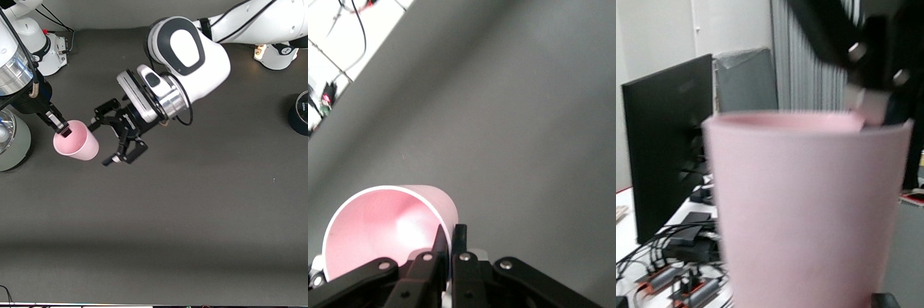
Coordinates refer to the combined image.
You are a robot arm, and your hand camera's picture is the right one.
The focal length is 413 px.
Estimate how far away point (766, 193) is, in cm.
13.1
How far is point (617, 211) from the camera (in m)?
1.258
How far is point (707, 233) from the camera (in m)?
1.032
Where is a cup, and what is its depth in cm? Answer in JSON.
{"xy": [801, 224], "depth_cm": 13.2}
